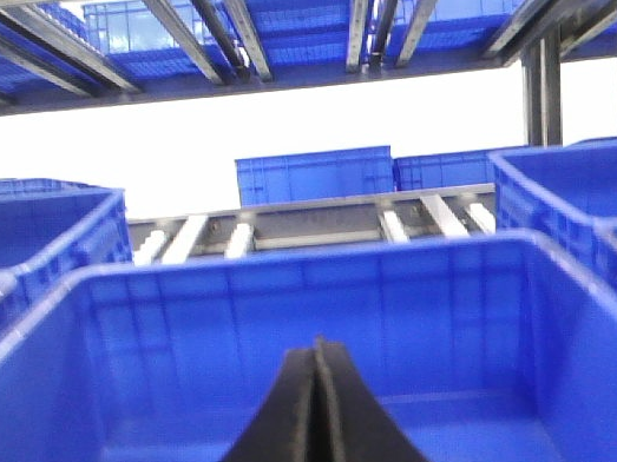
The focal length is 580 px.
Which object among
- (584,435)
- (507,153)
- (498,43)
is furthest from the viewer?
(498,43)

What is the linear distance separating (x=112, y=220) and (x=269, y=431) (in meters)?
0.737

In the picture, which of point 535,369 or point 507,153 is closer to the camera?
point 535,369

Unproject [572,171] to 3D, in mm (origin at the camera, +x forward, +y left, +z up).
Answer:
(837, -377, 85)

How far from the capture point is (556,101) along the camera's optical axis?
1936 millimetres

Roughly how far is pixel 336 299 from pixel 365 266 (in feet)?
0.136

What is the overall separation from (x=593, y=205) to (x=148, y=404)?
26.10 inches

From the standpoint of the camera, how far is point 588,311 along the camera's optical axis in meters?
0.414

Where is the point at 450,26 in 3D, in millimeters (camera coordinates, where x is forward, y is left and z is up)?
(1725, -417, 603)

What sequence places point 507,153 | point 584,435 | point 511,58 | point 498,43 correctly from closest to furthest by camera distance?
point 584,435 → point 507,153 → point 498,43 → point 511,58

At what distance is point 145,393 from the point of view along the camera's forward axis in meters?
0.568

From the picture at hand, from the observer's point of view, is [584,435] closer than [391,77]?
Yes

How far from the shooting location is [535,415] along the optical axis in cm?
53.2

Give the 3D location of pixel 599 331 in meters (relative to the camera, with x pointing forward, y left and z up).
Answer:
(0.398, -0.197, -0.068)

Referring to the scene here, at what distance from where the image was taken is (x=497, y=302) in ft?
1.774

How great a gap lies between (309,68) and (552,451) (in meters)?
1.801

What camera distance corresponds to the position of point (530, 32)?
177.9 centimetres

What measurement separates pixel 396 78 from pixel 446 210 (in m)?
1.093

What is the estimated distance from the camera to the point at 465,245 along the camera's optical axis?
20.62 inches

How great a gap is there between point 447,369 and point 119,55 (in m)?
1.553

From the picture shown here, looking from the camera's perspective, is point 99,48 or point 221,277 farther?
point 99,48

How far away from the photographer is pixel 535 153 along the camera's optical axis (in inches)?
32.78

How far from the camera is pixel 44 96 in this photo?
2.140 meters
